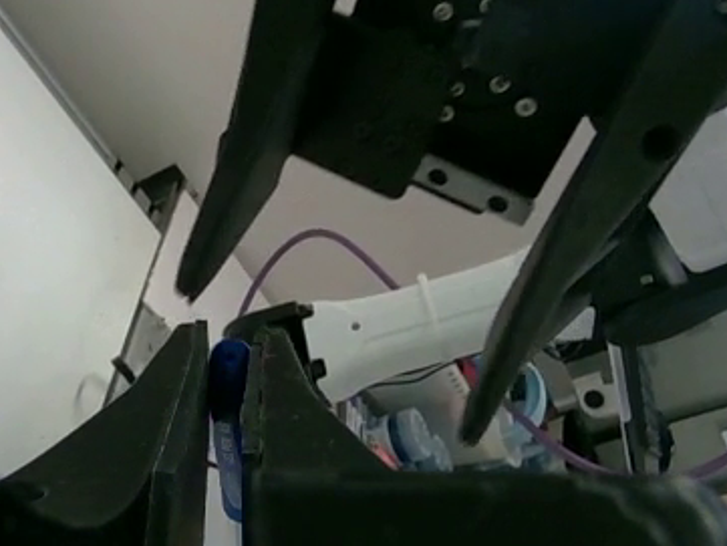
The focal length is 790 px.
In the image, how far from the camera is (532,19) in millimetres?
211

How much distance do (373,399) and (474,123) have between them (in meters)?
0.836

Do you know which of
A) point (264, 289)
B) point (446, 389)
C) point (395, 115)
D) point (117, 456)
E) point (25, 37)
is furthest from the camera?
point (446, 389)

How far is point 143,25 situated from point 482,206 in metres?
0.613

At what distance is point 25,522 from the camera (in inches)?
1.57

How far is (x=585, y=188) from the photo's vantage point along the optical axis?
196 millimetres

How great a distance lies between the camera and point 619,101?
19.6 centimetres

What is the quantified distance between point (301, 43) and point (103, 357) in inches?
18.79

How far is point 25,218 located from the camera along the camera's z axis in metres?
0.590

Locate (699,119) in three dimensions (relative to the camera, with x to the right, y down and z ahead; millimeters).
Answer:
(78, -36, 195)

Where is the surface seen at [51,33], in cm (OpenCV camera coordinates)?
(-31.6, -24.4, 76.0)

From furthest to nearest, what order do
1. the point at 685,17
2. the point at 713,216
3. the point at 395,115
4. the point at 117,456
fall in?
the point at 713,216 → the point at 395,115 → the point at 685,17 → the point at 117,456

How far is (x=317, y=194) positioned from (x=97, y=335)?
1.111 feet

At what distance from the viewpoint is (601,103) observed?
21.9cm

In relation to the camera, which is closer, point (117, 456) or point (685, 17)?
point (117, 456)

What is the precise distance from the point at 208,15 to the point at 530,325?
65.3cm

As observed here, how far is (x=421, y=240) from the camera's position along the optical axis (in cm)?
91.5

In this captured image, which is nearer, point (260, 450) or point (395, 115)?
point (260, 450)

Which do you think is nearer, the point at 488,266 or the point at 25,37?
the point at 488,266

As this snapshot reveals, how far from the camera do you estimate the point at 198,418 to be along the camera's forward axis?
106 mm

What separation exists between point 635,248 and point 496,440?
2.171 ft

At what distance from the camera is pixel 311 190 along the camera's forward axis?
88.3cm

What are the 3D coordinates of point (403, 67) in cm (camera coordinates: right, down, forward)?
(1.1, -5.9, 22.8)
